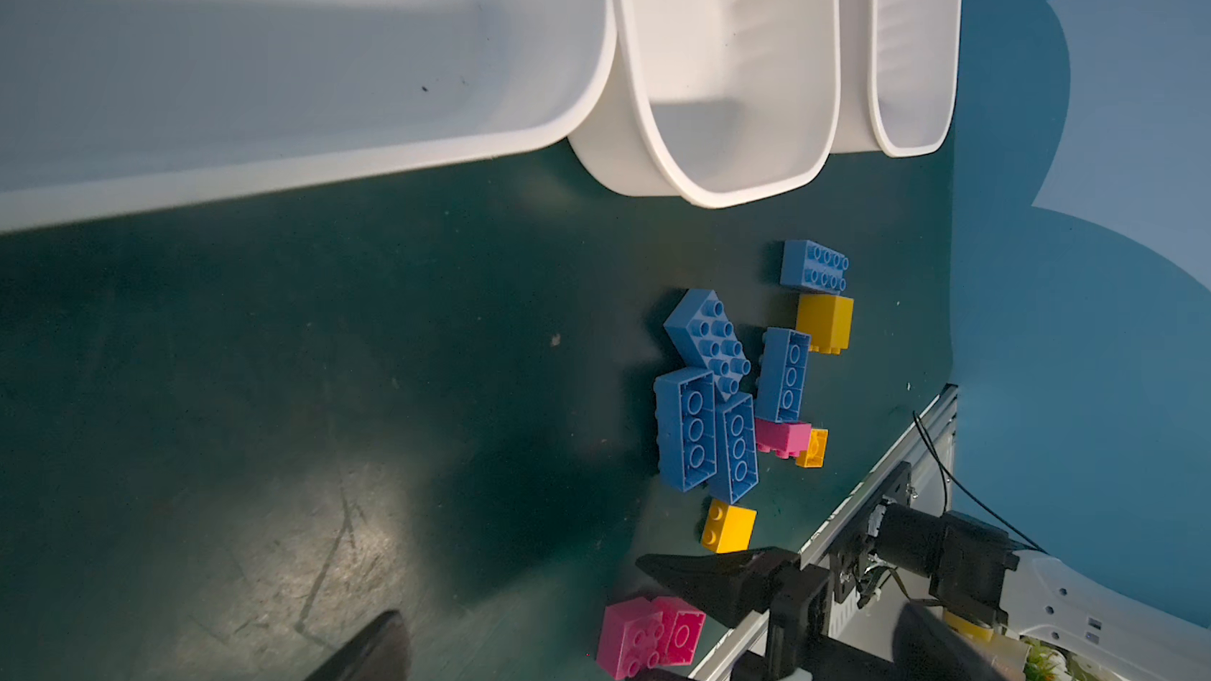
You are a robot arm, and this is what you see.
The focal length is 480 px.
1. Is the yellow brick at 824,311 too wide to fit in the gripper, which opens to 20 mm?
Yes
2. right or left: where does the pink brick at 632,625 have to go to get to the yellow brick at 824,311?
Right
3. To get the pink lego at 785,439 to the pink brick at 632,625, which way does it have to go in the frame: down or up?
Down
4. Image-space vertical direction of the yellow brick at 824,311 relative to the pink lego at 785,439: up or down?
Up
